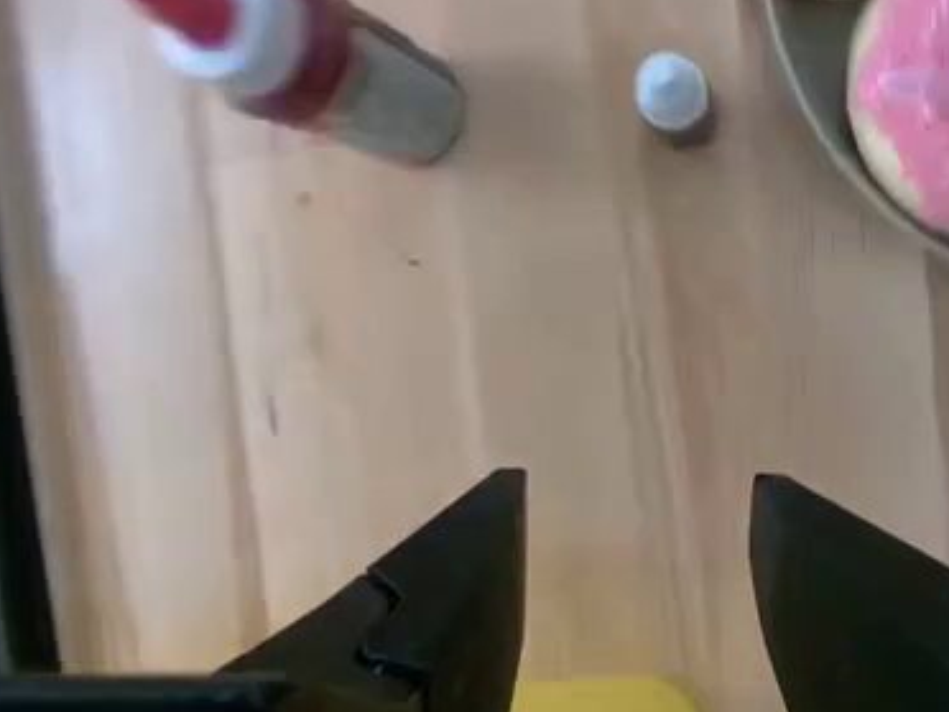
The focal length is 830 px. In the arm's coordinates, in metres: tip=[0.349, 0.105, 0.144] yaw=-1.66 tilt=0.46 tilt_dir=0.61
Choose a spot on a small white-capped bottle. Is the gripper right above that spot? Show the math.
Small white-capped bottle: pixel (672, 90)
Where the gripper would land: (758, 437)
Error right in the picture ~ -0.016 m
Error up in the picture ~ 0.087 m
Picture right, in the arm's axes = (cos(yaw), sin(yaw)) = (cos(-1.66), sin(-1.66)) = (-0.089, -0.996)
Picture up, in the arm's axes = (-sin(yaw), cos(yaw)) = (0.996, -0.089)
Move = error right * picture right + error up * picture up = -0.016 * (-0.089, -0.996) + 0.087 * (0.996, -0.089) = (0.088, 0.008) m
New position = tip + move = (0.349, 0.105) + (0.088, 0.008) = (0.437, 0.113) m
Distance to move = sqrt(0.088**2 + 0.008**2) = 0.088 m
Lined up (within 0.02 m)? 0.088 >= 0.02, so no
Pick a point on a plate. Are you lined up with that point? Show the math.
Plate: pixel (832, 123)
Where the gripper would land: (758, 437)
Error right in the picture ~ 0.022 m
Error up in the picture ~ 0.080 m
Picture right, in the arm's axes = (cos(yaw), sin(yaw)) = (cos(-1.66), sin(-1.66)) = (-0.089, -0.996)
Picture up, in the arm's axes = (-sin(yaw), cos(yaw)) = (0.996, -0.089)
Move = error right * picture right + error up * picture up = 0.022 * (-0.089, -0.996) + 0.080 * (0.996, -0.089) = (0.078, -0.029) m
New position = tip + move = (0.349, 0.105) + (0.078, -0.029) = (0.427, 0.076) m
Distance to move = sqrt(0.078**2 + (-0.029)**2) = 0.083 m
Lined up (within 0.02 m)? 0.083 >= 0.02, so no
